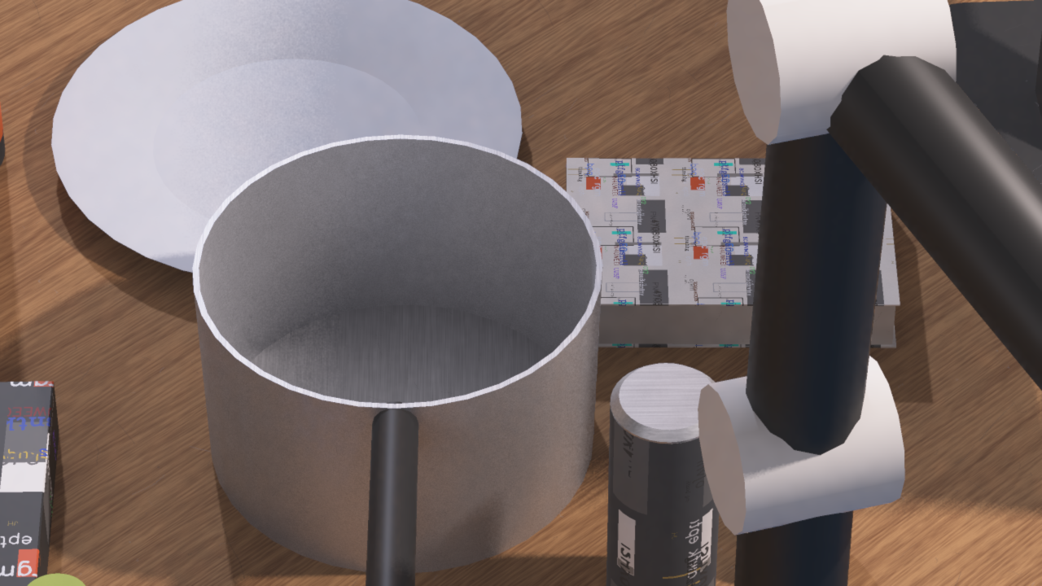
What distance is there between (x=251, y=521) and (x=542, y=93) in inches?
14.46

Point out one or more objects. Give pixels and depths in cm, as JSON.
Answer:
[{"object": "plate", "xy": [259, 104], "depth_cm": 223.7}, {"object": "can", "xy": [659, 482], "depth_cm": 187.6}]

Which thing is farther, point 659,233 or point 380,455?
point 659,233

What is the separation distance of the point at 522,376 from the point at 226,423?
15.7 centimetres

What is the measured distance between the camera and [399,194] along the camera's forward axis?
81.36 inches

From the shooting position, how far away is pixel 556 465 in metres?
1.979

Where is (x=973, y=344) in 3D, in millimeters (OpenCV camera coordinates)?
(235, 27, 2099)

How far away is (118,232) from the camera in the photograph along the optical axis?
84.23 inches

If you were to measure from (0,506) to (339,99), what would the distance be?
15.09 inches

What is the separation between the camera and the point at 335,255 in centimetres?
208.4

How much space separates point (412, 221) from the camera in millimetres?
2078

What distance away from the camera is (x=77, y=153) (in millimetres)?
2190

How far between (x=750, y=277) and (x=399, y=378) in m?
0.189

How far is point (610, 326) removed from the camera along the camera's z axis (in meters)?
2.090

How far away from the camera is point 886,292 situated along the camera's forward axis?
208.4 cm

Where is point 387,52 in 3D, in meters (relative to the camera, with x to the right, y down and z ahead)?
(-0.075, -0.135, 2.263)

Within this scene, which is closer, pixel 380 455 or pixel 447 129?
pixel 380 455

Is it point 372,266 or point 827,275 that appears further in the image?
point 372,266
